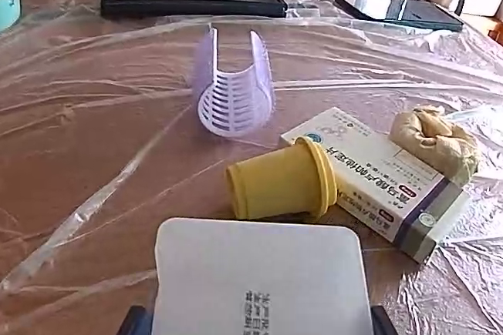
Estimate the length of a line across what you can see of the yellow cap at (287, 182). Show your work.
True size ≈ 4.5 cm
Edge pixels: (229, 192), (334, 175)
Size in the image = √((334 − 229)² + (192 − 175)²) = 106 px
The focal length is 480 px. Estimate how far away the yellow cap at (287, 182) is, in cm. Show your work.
Distance from the camera = focal length × true size ÷ size in the image = 480 × 4.5 ÷ 106 = 20.4 cm
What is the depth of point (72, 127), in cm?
24.2
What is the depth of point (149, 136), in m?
0.245
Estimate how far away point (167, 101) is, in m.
0.272
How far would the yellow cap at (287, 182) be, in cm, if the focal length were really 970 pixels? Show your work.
Distance from the camera = focal length × true size ÷ size in the image = 970 × 4.5 ÷ 106 = 41.2 cm
